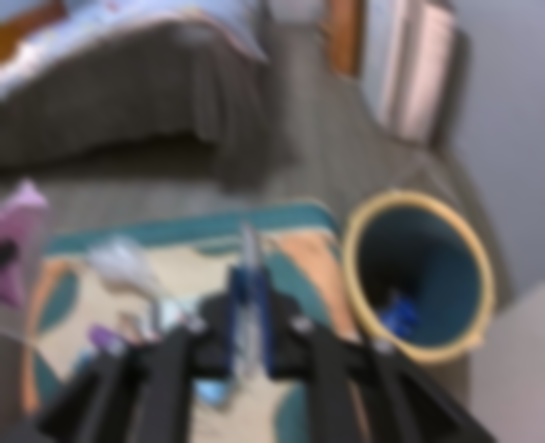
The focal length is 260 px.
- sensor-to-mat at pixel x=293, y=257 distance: 347 millimetres.
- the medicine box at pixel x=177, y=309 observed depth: 290 millimetres.
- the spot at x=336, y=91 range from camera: 1165 millimetres.
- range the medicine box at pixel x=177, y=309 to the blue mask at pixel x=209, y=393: 113 millimetres.
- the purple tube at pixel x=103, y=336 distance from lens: 254 millimetres.
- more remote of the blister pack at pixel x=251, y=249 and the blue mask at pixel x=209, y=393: The blue mask.
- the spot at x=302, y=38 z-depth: 1903 millimetres.
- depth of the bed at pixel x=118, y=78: 569 millimetres.
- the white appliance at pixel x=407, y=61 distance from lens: 655 millimetres.
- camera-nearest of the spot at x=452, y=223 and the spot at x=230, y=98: The spot at x=452, y=223.
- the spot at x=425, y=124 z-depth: 833 millimetres.
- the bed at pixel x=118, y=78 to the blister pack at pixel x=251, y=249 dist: 759 millimetres.
